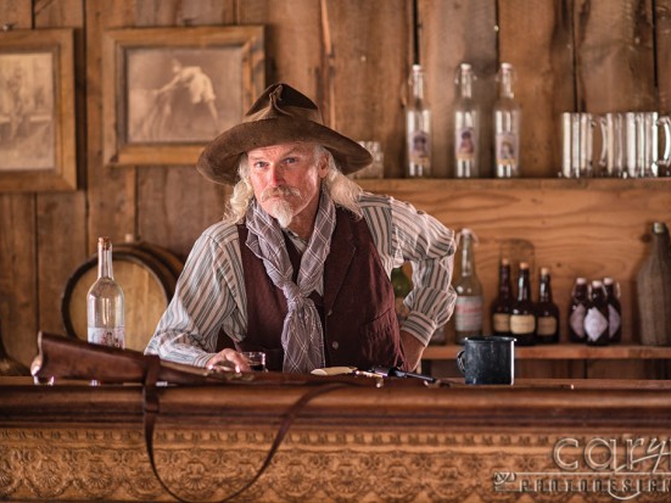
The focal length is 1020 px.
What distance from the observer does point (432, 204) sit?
3.97 metres

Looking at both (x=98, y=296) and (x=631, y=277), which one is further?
(x=631, y=277)

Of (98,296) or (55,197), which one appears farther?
(55,197)

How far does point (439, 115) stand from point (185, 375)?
2.42 meters

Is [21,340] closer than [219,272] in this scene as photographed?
No

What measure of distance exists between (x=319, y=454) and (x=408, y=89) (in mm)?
2433

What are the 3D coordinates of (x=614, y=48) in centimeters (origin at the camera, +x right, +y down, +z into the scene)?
(107, -78, 390)

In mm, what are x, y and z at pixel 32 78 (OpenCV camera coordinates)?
(-1221, -697, 4114)

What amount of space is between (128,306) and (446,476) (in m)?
2.24

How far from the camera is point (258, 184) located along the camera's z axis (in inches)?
102

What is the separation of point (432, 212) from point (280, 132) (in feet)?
5.05

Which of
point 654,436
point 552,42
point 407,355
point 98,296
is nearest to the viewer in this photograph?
point 654,436

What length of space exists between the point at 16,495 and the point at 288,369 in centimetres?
80

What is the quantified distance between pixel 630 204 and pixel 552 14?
794 millimetres

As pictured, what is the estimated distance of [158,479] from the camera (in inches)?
67.8

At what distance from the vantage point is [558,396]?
67.7 inches

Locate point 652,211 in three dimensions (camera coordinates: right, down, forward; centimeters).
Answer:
(123, -16, 393)

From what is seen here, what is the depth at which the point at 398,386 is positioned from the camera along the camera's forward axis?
70.4 inches

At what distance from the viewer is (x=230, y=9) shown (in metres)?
4.02

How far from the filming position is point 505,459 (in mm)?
1750

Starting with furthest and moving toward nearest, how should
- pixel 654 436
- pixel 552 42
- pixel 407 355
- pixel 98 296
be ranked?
pixel 552 42
pixel 407 355
pixel 98 296
pixel 654 436

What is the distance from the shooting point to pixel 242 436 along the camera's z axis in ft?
5.79

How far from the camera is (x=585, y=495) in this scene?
68.4 inches
